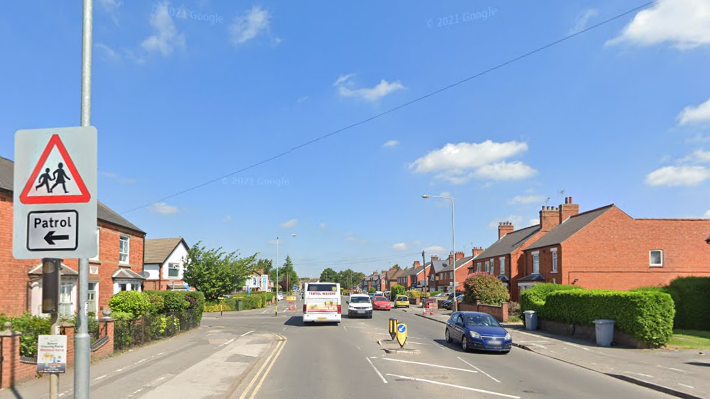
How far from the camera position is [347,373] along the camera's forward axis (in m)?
13.7

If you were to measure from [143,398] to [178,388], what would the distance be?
45.3 inches

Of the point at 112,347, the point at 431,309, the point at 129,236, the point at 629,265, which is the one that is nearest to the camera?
the point at 112,347

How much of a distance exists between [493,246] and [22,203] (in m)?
62.5

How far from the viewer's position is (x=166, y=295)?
944 inches

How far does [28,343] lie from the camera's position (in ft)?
39.8

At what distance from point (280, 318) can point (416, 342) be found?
65.3ft

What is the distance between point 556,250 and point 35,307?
36.2m

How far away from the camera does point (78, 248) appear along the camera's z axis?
13.9ft

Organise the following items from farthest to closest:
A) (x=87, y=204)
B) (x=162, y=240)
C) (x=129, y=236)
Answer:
(x=162, y=240), (x=129, y=236), (x=87, y=204)

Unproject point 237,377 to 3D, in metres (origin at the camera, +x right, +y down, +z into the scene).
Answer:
(-3.06, 4.64, 12.84)

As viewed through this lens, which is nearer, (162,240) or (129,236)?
(129,236)

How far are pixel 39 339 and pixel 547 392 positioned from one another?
1053cm

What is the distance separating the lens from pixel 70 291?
23859 mm

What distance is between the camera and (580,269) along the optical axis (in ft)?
129

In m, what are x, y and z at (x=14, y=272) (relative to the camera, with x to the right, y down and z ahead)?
(-13.68, 2.92, 19.77)

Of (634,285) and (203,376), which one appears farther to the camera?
(634,285)

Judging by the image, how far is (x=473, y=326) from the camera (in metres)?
18.8

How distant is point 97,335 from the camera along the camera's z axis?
15.7 meters

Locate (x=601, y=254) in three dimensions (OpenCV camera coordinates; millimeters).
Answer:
(19751, 4376, 39438)

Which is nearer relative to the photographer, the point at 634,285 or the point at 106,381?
the point at 106,381

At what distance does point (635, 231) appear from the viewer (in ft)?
130

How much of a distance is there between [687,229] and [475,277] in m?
17.3
